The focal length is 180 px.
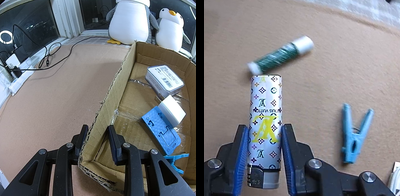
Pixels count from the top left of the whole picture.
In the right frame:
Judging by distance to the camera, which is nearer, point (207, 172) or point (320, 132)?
point (207, 172)

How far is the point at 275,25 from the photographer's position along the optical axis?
207 millimetres

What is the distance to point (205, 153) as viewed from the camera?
0.157 metres

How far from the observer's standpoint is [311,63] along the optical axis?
193 millimetres

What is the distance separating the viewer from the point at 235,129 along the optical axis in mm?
167

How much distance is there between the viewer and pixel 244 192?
14.9 cm

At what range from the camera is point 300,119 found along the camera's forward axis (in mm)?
174

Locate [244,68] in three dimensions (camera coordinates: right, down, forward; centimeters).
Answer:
(-6.3, -3.2, 18.8)

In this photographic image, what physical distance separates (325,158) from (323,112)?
1.78 inches

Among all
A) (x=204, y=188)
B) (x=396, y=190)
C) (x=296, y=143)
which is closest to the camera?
(x=204, y=188)

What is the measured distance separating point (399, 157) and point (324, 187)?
0.140 metres

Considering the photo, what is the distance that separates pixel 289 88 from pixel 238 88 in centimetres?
5.5

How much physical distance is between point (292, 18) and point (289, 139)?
166 millimetres

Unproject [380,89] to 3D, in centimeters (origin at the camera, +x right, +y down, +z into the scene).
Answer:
(9.0, -0.8, 18.7)

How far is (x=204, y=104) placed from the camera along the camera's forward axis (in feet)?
0.568

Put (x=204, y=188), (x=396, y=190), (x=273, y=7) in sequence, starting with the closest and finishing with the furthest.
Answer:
1. (x=204, y=188)
2. (x=396, y=190)
3. (x=273, y=7)

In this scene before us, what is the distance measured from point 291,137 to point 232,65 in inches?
4.93

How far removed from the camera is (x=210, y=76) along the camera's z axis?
18.3 centimetres

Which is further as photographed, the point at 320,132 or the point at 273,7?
the point at 273,7

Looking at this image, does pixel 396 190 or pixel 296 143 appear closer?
pixel 296 143

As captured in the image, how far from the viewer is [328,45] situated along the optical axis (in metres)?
0.201

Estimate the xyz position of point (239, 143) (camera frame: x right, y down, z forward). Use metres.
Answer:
(-0.034, 0.026, 0.094)

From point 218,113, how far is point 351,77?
148mm
